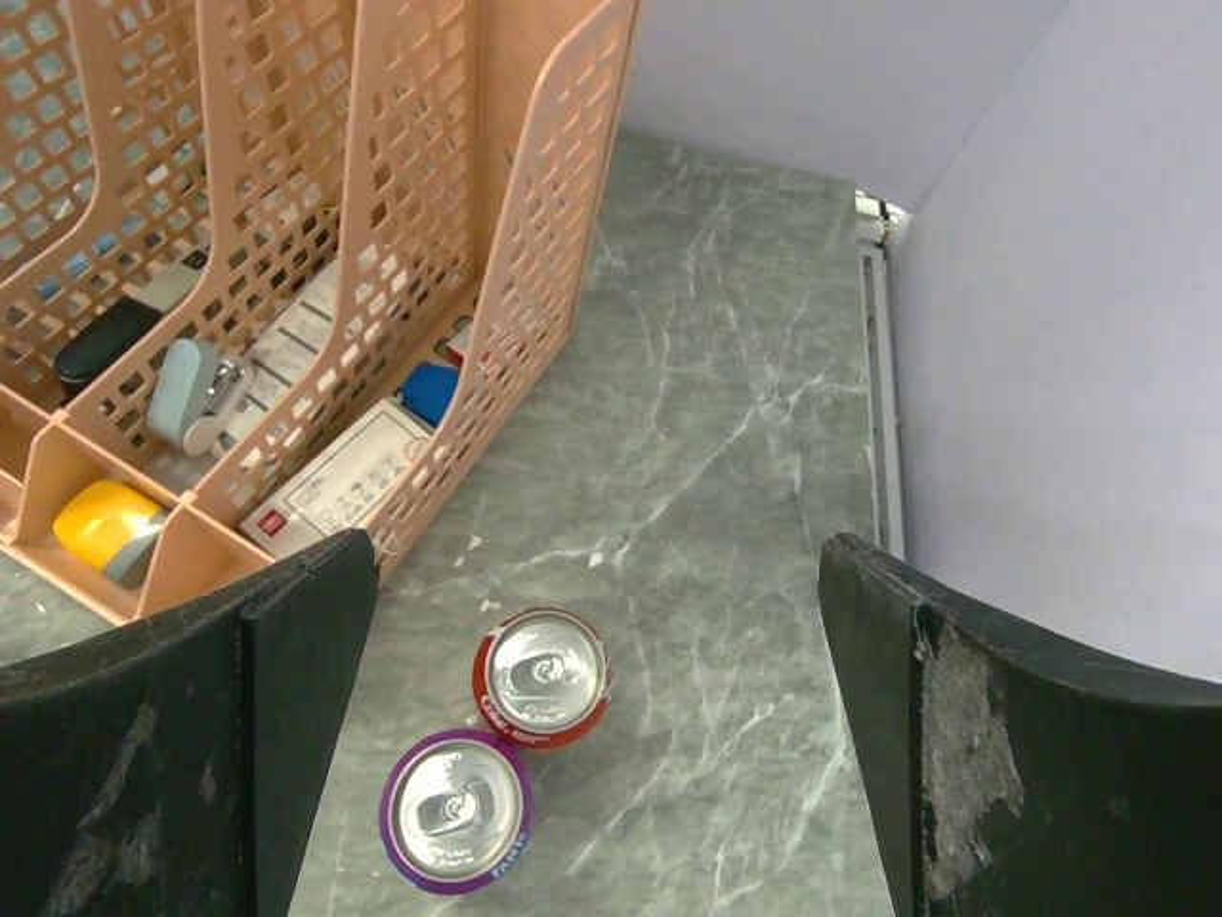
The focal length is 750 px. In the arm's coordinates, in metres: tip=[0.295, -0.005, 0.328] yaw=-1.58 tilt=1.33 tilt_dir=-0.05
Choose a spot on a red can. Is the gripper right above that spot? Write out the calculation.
Red can: pixel (541, 679)
Going straight down, the gripper lands at: (542, 689)
Offset right in the picture ≈ 0.000 m
Offset up in the picture ≈ 0.005 m
Picture right, in the arm's axes = (cos(yaw), sin(yaw)) = (cos(-1.58), sin(-1.58)) = (-0.009, -1.000)
Picture up, in the arm's axes = (-sin(yaw), cos(yaw)) = (1.000, -0.009)
Move = offset right * picture right + offset up * picture up = 0.000 * (-0.009, -1.000) + 0.005 * (1.000, -0.009) = (0.005, 0.000) m
New position = tip + move = (0.295, -0.005) + (0.005, 0.000) = (0.300, -0.005) m
Distance to move = sqrt(0.005^2 + 0.000^2) = 0.005 m
Lined up (within 0.02 m)? 0.005 < 0.02, so yes
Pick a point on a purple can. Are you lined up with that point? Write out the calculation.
Purple can: pixel (455, 812)
Going straight down, the gripper lands at: (542, 689)
Offset right in the picture ≈ -0.033 m
Offset up in the picture ≈ -0.050 m
Picture right, in the arm's axes = (cos(yaw), sin(yaw)) = (cos(-1.58), sin(-1.58)) = (-0.009, -1.000)
Picture up, in the arm's axes = (-sin(yaw), cos(yaw)) = (1.000, -0.009)
Move = offset right * picture right + offset up * picture up = -0.033 * (-0.009, -1.000) + (-0.050) * (1.000, -0.009) = (-0.050, 0.033) m
New position = tip + move = (0.295, -0.005) + (-0.050, 0.033) = (0.245, 0.028) m
Distance to move = sqrt((-0.050)^2 + 0.033^2) = 0.060 m
Lined up (within 0.02 m)? 0.060 >= 0.02, so no
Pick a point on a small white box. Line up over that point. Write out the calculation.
Small white box: pixel (337, 491)
Going straight down, the gripper lands at: (542, 689)
Offset right in the picture ≈ -0.119 m
Offset up in the picture ≈ 0.116 m
Picture right, in the arm's axes = (cos(yaw), sin(yaw)) = (cos(-1.58), sin(-1.58)) = (-0.009, -1.000)
Picture up, in the arm's axes = (-sin(yaw), cos(yaw)) = (1.000, -0.009)
Move = offset right * picture right + offset up * picture up = -0.119 * (-0.009, -1.000) + 0.116 * (1.000, -0.009) = (0.117, 0.118) m
New position = tip + move = (0.295, -0.005) + (0.117, 0.118) = (0.412, 0.113) m
Distance to move = sqrt(0.117^2 + 0.118^2) = 0.166 m
Lined up before moving (within 0.02 m)? 0.166 >= 0.02, so no
